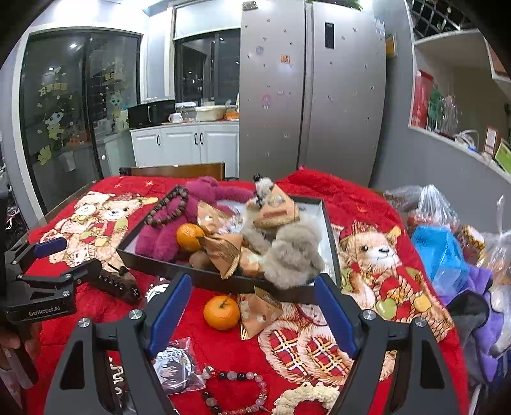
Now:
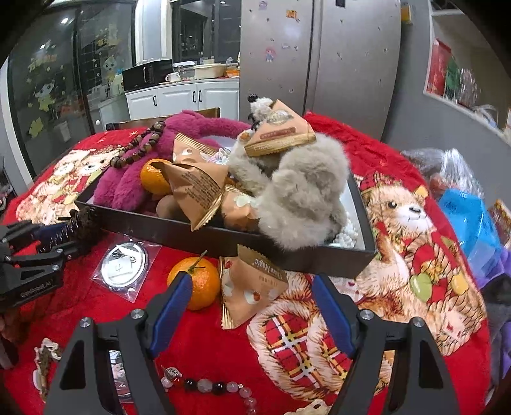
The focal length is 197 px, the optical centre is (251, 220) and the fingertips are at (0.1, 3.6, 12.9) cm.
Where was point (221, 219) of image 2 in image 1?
[239, 270]
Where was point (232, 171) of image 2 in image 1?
[245, 237]
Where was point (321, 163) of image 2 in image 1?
[302, 236]
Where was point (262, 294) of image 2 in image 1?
[267, 316]
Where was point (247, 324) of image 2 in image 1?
[258, 336]
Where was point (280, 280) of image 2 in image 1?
[278, 308]
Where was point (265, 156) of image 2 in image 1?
[267, 227]
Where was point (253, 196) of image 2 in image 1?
[260, 255]
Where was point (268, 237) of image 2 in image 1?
[270, 281]
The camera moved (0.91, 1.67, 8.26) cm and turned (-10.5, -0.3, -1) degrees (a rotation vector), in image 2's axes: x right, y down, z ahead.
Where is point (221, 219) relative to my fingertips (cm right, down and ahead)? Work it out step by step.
Match in image 1: (239, 270)
Lens distortion: small
Corrected for the turn = (239, 270) rotated by (10.5, 0.3, 1) degrees = (240, 233)
Disparity in x = 240 − 221 = 19 px
Pixels from centre = 240 − 251 = -11 px
Depth = (focal length × move right − pixels from centre × move ahead) / disparity = (197 × 0.91 − (-11) × 8.26) / 19 = (179.27 − (-90.86)) / 19 = 270.13 / 19 = 14.2 cm
Right of the camera = (x − centre x) × depth / focal length = (221 − 251) × 14.2 / 197 = -2.2 cm
Down from the camera = (y − centre y) × depth / focal length = (219 − 220) × 14.2 / 197 = -0.1 cm
From the fingertips = (right, down, depth) − fingertips = (-2.2, -0.1, 14.2) − (0.1, 3.6, 12.9) = (-2.3, -3.7, 1.3) cm
Would closing now pinch that exact spot? no
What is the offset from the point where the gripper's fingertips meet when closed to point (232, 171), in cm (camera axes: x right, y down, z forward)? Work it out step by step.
Match in image 1: (245, 237)
Lens distortion: small
Corrected for the turn = (245, 237) rotated by (10.5, 0.3, 1) degrees = (246, 201)
Disparity in y = 201 − 171 = 30 px
Pixels from centre = 201 − 220 = -19 px
Depth = (focal length × move down − pixels from centre × move ahead) / disparity = (197 × 1.67 − (-19) × 8.26) / 30 = (328.99 − (-156.94)) / 30 = 485.93 / 30 = 16.2 cm
Right of the camera ≈ -1.6 cm
Down from the camera ≈ -4.2 cm
From the fingertips = (right, down, depth) − fingertips = (-1.6, -4.2, 16.2) − (0.1, 3.6, 12.9) = (-1.7, -7.8, 3.3) cm
Would closing now pinch that exact spot? no
